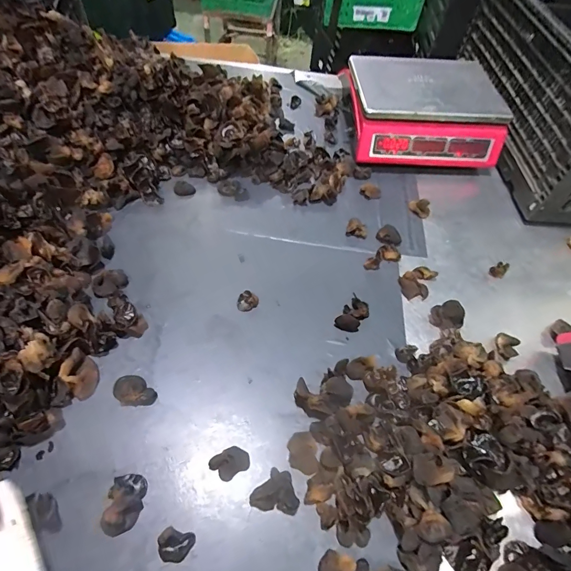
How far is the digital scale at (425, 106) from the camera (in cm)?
84.0
